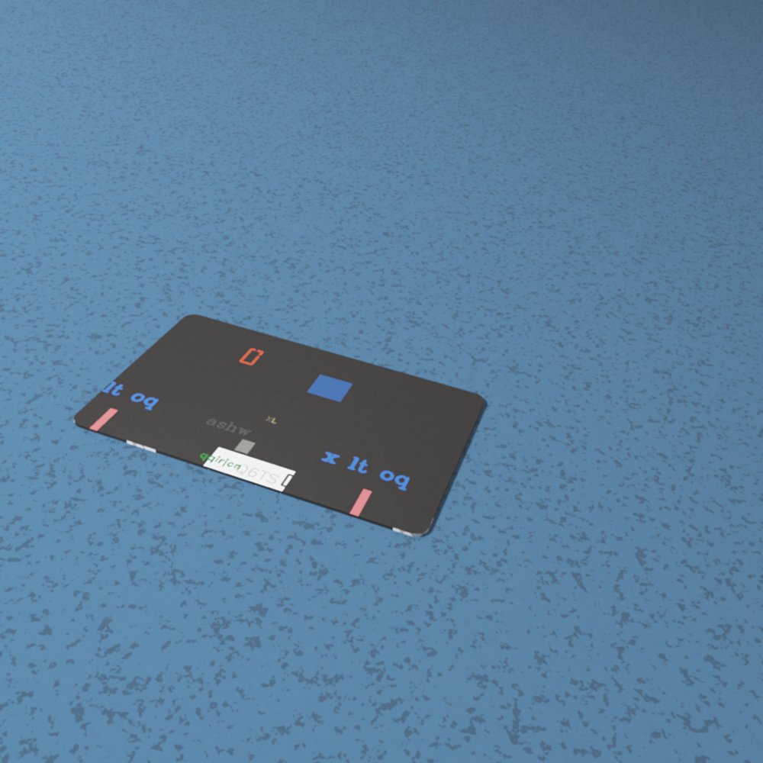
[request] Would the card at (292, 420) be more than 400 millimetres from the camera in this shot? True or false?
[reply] False.
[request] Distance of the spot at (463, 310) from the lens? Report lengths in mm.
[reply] 251 millimetres.
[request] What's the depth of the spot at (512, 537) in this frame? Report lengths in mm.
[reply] 177 millimetres.
